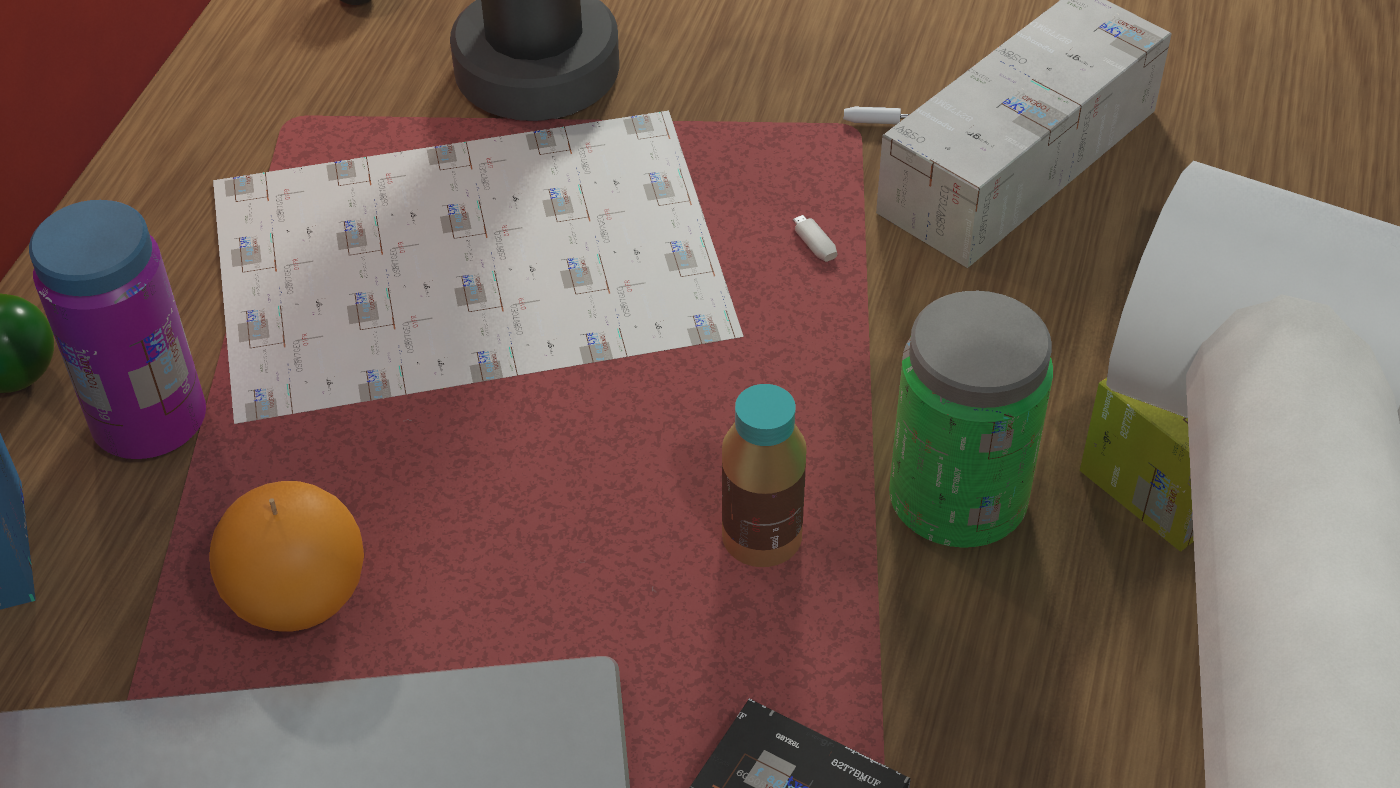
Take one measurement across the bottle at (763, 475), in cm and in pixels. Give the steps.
True size ≈ 4.2 cm
Edges: (722, 475), (804, 475)
Apparent size = 804 - 722 = 82 px
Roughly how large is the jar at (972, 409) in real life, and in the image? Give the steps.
True size ≈ 13.9 cm
Edges: (957, 546), (986, 291)
Apparent size = √((986 - 957)² + (546 - 291)²) = 257 px
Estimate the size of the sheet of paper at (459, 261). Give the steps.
True size ≈ 29.6 cm
Edges: (224, 302), (704, 220)
Apparent size = √((704 - 224)² + (302 - 220)²) = 487 px
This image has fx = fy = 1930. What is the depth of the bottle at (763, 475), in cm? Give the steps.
Depth = focal length · true size / apparent size = 1930 · 4.2 / 82 = 98.9 cm
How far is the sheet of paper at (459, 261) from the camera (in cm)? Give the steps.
Depth = focal length · true size / apparent size = 1930 · 29.6 / 487 = 117.3 cm
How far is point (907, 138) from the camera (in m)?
1.154
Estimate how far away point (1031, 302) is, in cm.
115.3
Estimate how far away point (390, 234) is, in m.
1.194
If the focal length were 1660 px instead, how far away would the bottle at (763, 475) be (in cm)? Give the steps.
Depth = focal length · true size / apparent size = 1660 · 4.2 / 82 = 85.0 cm
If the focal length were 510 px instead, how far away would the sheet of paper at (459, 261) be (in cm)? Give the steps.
Depth = focal length · true size / apparent size = 510 · 29.6 / 487 = 31.0 cm
